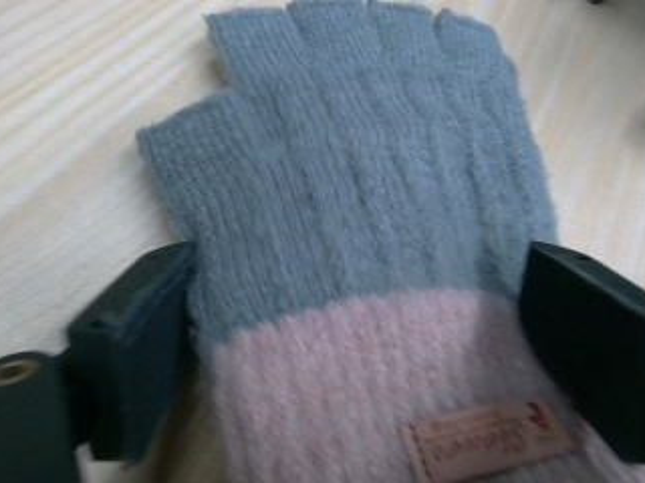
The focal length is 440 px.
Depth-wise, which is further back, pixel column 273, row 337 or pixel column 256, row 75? pixel column 256, row 75
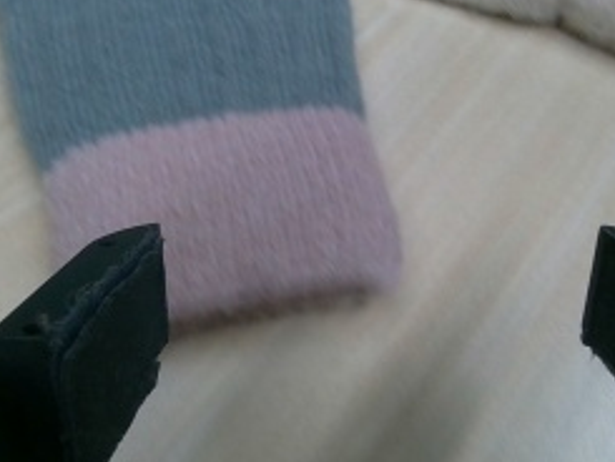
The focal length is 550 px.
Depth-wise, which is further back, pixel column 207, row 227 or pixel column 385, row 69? pixel column 385, row 69
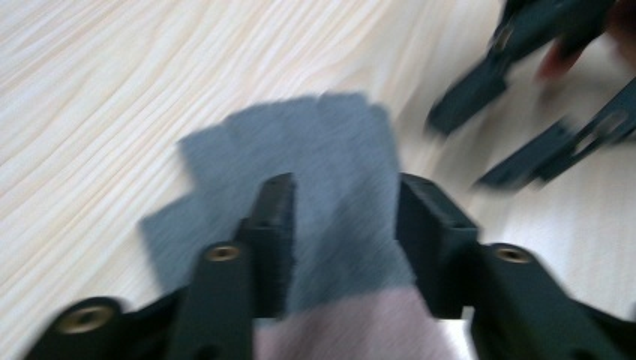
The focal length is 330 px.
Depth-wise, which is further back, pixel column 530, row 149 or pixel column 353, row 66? pixel column 353, row 66
